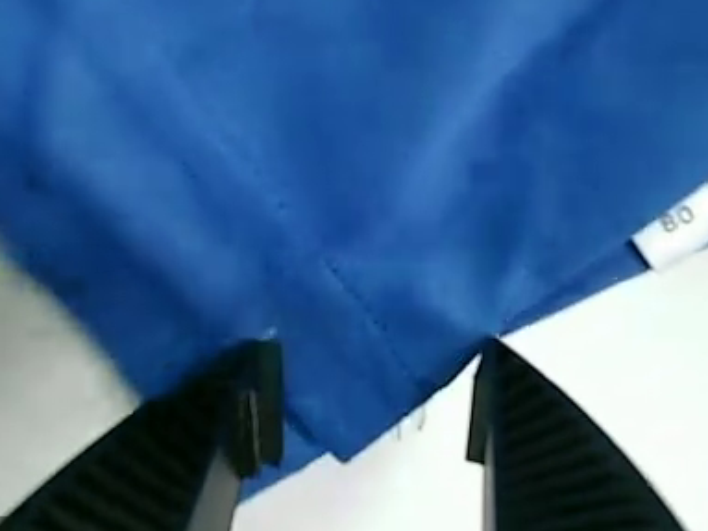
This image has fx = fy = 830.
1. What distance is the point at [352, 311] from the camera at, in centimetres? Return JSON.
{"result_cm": 13.1}
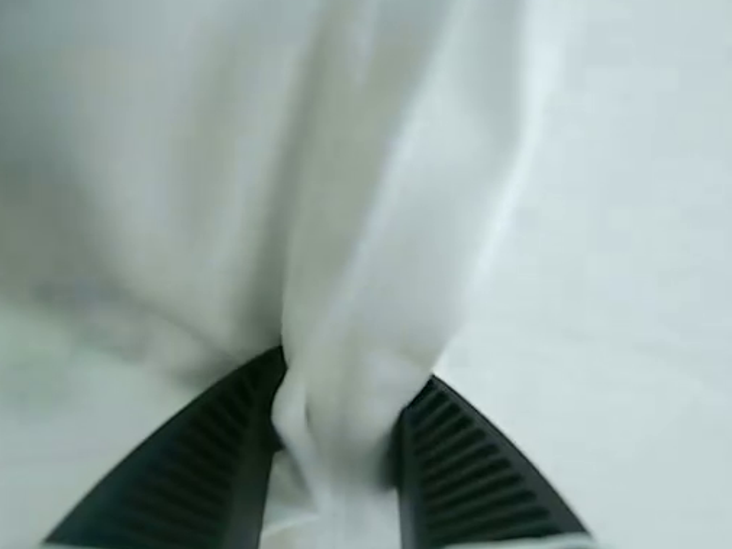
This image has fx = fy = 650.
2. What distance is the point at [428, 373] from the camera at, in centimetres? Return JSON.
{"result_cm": 12.6}
